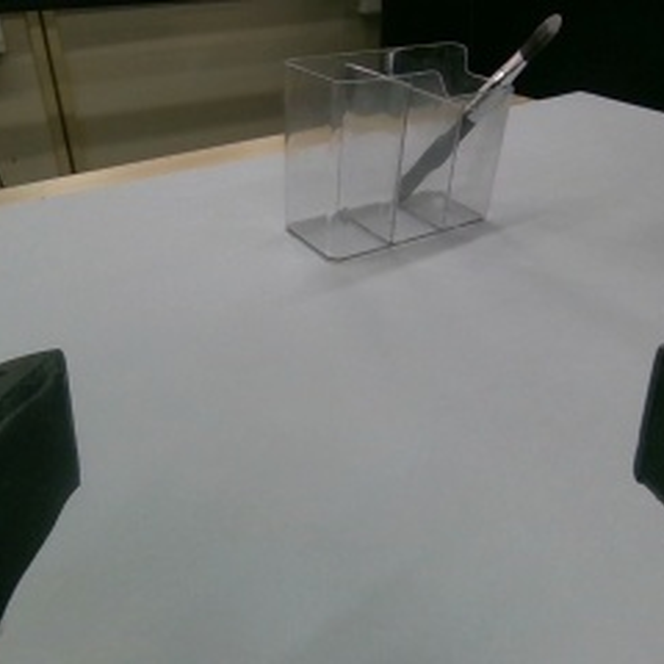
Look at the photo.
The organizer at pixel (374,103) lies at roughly 30 centimetres from the camera.
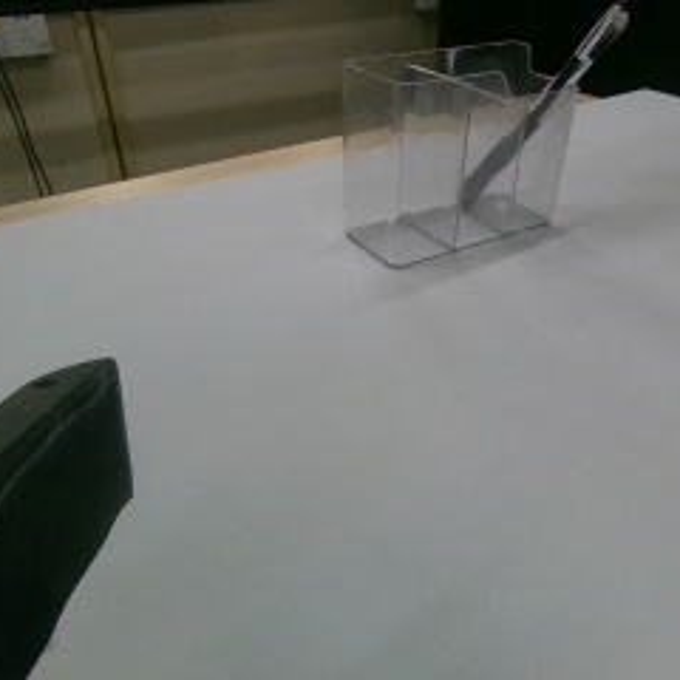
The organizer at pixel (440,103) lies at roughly 30 centimetres from the camera.
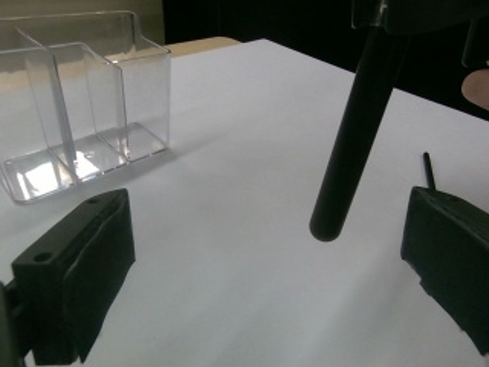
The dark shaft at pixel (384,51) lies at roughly 9 centimetres from the camera.
